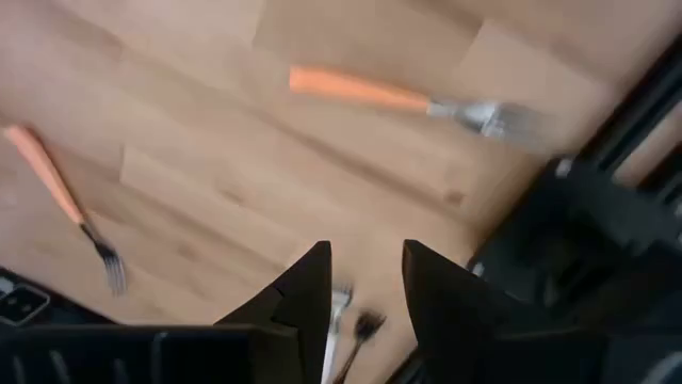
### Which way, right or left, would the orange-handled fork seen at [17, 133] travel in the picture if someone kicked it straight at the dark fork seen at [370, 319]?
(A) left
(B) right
(B)

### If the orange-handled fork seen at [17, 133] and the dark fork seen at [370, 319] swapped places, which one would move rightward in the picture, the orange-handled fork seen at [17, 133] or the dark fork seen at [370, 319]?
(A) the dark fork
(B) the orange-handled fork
(B)

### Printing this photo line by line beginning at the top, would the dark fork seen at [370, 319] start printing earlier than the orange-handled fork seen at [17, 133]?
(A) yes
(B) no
(B)

